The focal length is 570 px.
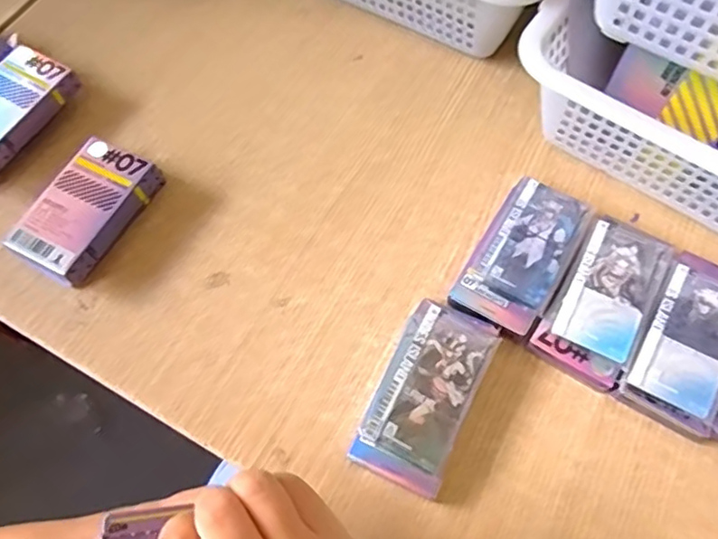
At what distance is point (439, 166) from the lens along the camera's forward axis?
0.491 meters

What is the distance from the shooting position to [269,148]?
1.650ft

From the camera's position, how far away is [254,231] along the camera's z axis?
0.466 meters

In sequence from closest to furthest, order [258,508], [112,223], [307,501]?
[258,508] < [307,501] < [112,223]

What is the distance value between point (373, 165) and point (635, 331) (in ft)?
0.795

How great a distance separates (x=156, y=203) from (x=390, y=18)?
283 mm

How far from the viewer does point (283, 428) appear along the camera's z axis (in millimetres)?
399

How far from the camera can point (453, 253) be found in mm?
455

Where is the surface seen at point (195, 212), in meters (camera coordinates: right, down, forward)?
(-0.136, -0.048, 0.477)

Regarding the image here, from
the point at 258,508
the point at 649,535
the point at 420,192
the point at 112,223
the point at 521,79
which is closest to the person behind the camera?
the point at 258,508

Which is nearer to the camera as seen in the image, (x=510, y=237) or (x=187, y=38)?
(x=510, y=237)

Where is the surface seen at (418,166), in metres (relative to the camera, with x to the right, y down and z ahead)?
(0.051, -0.088, 0.490)

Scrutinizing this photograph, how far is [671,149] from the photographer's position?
0.403 metres

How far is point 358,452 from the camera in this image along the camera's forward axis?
0.370 m

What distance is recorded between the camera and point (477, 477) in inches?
15.08

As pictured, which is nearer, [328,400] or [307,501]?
[307,501]

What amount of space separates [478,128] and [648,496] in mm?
317

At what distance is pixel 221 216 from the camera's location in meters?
0.474

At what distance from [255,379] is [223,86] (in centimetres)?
28.5

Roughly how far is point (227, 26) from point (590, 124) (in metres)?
0.364

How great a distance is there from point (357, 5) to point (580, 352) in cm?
38.8

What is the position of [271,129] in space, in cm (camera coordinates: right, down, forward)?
(-7.9, -12.6, 51.5)

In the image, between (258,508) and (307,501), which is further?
(307,501)
